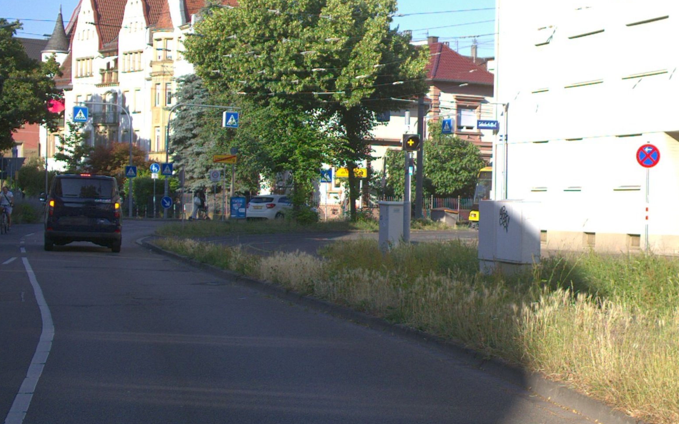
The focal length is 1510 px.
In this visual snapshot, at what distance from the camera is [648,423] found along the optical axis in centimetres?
911

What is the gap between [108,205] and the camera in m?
38.5

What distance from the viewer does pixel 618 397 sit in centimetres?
990

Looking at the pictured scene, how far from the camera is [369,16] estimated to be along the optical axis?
68.1 meters

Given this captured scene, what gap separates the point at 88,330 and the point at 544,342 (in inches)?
250

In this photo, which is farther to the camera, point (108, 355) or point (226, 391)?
point (108, 355)

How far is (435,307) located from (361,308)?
3.05 metres

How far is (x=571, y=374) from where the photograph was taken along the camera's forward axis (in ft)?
37.6

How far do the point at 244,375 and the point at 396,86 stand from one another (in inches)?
2203

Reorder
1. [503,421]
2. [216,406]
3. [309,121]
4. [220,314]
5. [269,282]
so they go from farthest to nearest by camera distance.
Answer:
[309,121] → [269,282] → [220,314] → [216,406] → [503,421]

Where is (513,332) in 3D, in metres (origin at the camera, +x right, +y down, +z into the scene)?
(1.49, 1.03, 12.92)

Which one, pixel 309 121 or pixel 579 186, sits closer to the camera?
pixel 579 186

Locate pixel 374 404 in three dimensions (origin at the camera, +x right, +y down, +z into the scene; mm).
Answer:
(252, 1371, 10790)

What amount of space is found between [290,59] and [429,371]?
51.9 meters

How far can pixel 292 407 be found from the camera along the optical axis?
35.4 ft

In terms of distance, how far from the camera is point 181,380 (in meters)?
12.5

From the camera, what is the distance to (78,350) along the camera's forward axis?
14877mm

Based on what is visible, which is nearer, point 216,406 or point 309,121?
point 216,406

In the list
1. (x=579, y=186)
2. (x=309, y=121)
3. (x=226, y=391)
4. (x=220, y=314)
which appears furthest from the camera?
(x=309, y=121)

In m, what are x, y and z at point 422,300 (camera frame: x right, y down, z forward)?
(0.91, 0.97, 16.52)

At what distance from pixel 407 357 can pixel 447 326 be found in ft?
4.18

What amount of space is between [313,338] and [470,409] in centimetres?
538

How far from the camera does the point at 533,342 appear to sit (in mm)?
12321
